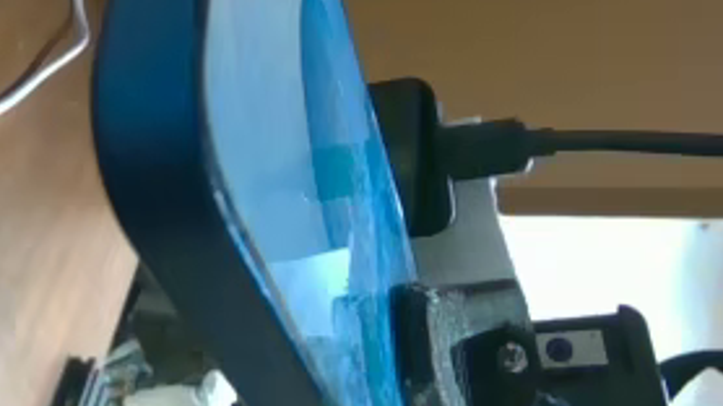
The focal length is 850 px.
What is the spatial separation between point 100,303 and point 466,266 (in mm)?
590

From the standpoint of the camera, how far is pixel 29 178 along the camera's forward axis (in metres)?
0.612

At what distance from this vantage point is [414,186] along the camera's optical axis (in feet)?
0.772

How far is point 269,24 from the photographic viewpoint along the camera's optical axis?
0.078 meters

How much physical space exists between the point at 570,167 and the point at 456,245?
0.739 metres

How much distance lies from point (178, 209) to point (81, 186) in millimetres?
703

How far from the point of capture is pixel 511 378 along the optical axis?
0.196 m

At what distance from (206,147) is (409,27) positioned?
82.2cm

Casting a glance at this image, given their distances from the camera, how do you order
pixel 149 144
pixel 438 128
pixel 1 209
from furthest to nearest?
pixel 1 209 → pixel 438 128 → pixel 149 144

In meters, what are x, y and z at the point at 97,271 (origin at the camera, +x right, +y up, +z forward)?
(-0.241, -0.064, 0.750)

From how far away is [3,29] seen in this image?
56.6cm

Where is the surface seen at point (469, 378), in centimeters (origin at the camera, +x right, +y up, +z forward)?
(2.2, -3.7, 19.4)

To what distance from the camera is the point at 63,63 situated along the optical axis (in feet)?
2.188

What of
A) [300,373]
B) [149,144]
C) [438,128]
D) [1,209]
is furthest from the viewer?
[1,209]

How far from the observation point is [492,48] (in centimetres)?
86.4

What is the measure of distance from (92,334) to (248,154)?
2.357 feet

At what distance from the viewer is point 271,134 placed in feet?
0.237

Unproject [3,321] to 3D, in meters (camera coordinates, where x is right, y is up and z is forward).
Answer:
(-0.250, -0.085, 0.565)

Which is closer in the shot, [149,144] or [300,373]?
[149,144]

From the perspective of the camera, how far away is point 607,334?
0.730 feet

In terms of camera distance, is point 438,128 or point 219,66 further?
point 438,128

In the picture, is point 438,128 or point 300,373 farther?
point 438,128

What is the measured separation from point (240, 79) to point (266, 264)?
0.55 inches
